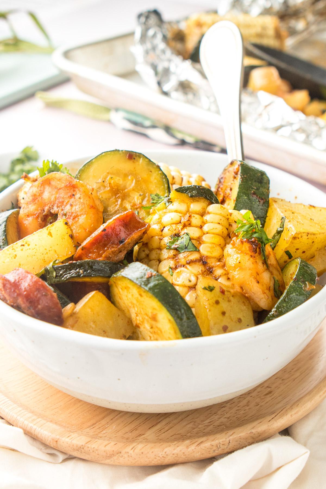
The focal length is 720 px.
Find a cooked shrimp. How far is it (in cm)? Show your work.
Pixel: (61, 206)
Endpoints: (23, 203), (102, 209)
Size in the image = sqrt((102 - 23)**2 + (209 - 203)**2) = 79 px
Real size ~ 3.9 cm
Distance = focal length * real size / size in the image = 720 * 3.9 / 79 = 35.5 cm
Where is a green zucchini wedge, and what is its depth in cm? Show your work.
Pixel: (124, 182)
Endpoints: (77, 172), (169, 190)
Size in the image = sqrt((169 - 77)**2 + (190 - 172)**2) = 94 px
Real size ~ 4.8 cm
Distance = focal length * real size / size in the image = 720 * 4.8 / 94 = 36.8 cm
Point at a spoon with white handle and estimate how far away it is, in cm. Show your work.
Pixel: (226, 79)
Endpoints: (219, 22), (235, 158)
Size in the image = sqrt((235 - 219)**2 + (158 - 22)**2) = 137 px
Real size ~ 8.0 cm
Distance = focal length * real size / size in the image = 720 * 8.0 / 137 = 42.0 cm
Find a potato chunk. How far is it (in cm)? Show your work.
Pixel: (98, 317)
Endpoints: (64, 308), (133, 327)
Size in the image = sqrt((133 - 64)**2 + (327 - 308)**2) = 72 px
Real size ~ 3.1 cm
Distance = focal length * real size / size in the image = 720 * 3.1 / 72 = 31.0 cm
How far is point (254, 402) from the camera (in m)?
0.34
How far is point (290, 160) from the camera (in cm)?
53.4
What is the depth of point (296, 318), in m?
0.30
